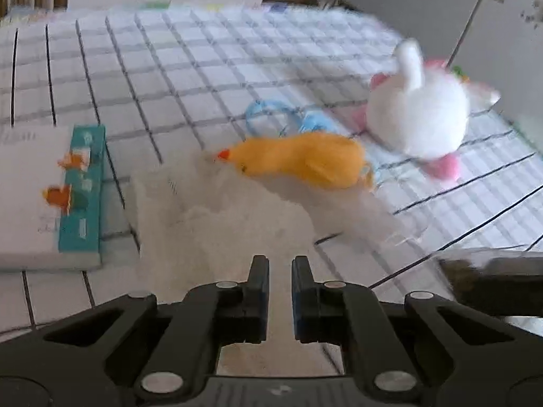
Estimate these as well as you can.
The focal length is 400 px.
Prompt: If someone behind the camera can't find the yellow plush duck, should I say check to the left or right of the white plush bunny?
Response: left

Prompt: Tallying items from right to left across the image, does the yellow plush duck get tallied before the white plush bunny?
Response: no

